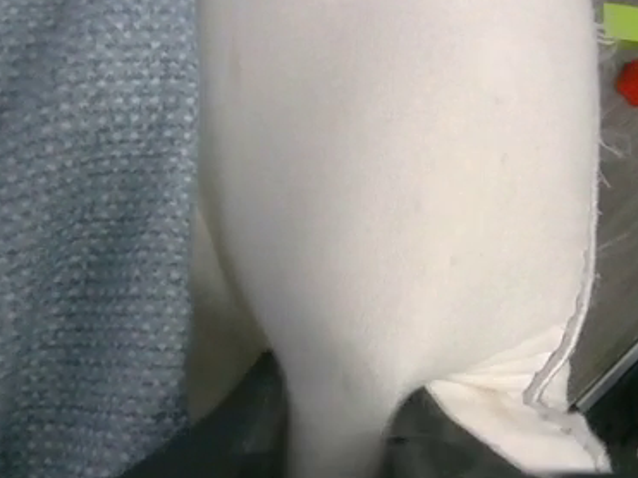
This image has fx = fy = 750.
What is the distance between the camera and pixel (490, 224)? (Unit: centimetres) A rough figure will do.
The depth is 14cm.
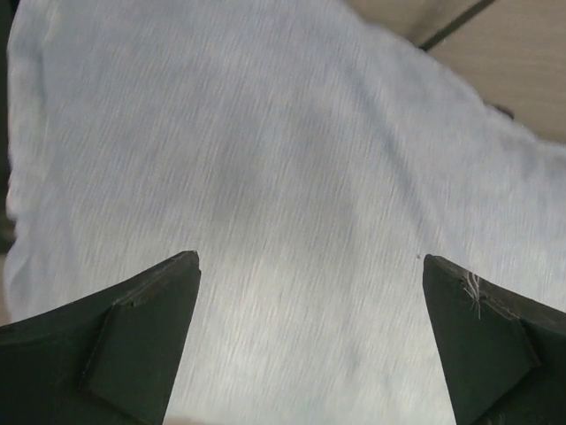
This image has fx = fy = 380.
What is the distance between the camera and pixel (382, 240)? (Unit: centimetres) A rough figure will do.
The depth is 23cm.
